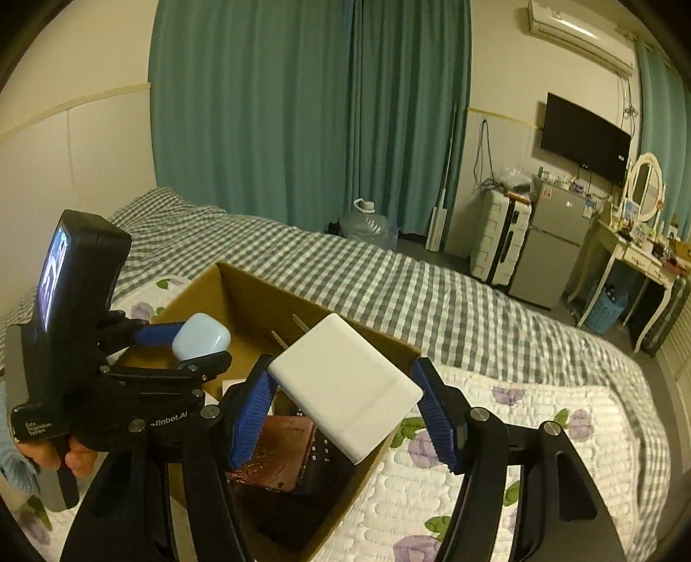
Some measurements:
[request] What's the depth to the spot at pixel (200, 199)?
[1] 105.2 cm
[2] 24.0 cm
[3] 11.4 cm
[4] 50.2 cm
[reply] 1
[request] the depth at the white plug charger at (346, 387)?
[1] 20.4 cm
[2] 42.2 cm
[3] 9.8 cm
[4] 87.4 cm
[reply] 3
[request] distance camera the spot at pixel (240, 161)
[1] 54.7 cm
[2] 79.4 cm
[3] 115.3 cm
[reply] 3
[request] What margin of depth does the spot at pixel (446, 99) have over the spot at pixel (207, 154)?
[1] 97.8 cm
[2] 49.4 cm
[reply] 2
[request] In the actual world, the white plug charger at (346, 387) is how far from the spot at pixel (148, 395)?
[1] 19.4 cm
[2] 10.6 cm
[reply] 2
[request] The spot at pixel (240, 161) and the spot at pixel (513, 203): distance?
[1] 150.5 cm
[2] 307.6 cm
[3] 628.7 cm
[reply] 1
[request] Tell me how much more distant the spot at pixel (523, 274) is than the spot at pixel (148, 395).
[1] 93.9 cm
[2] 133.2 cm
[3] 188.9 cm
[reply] 2
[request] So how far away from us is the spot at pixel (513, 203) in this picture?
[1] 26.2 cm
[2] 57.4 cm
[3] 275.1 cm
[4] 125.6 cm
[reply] 4
